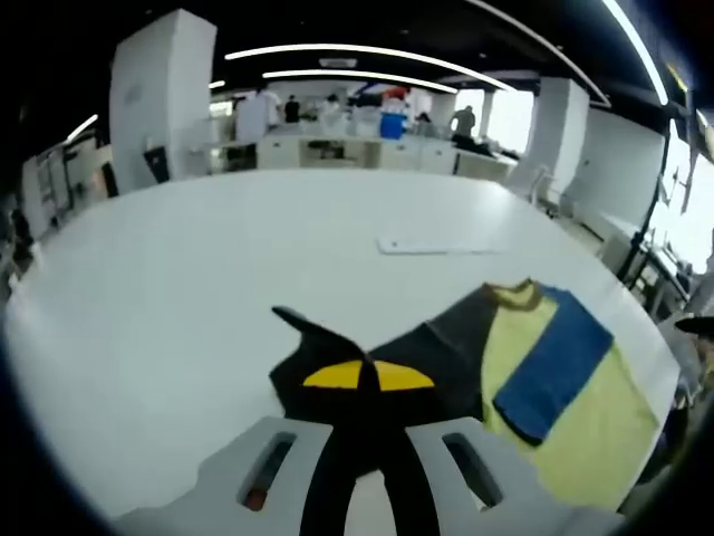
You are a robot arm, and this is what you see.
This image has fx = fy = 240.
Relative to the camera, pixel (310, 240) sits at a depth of 42.9cm.
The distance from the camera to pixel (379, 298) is 32.1cm.
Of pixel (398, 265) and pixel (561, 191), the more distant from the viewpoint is pixel (561, 191).
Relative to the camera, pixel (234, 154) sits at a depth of 260.7cm.
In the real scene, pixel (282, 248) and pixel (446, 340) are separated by 30.5cm, point to point.
